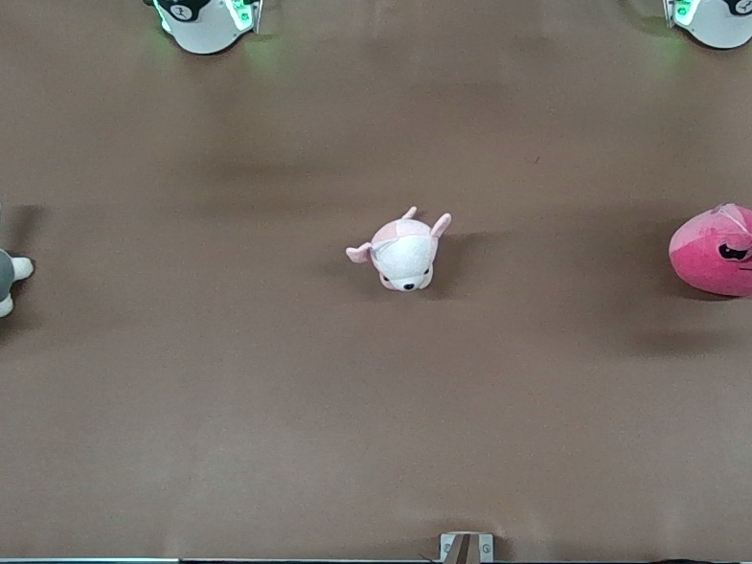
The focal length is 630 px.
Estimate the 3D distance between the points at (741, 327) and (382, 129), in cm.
74.3
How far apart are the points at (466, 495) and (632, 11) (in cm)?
100.0
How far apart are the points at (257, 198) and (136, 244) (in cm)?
23.0
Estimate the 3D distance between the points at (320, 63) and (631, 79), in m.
0.627
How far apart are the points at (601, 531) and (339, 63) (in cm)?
98.2
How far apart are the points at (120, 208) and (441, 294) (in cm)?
62.1
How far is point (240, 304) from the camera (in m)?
1.106
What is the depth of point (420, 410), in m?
1.039
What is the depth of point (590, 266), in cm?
111.8
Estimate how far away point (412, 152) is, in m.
1.207
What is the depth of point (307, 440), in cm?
102.3
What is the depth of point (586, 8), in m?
1.320
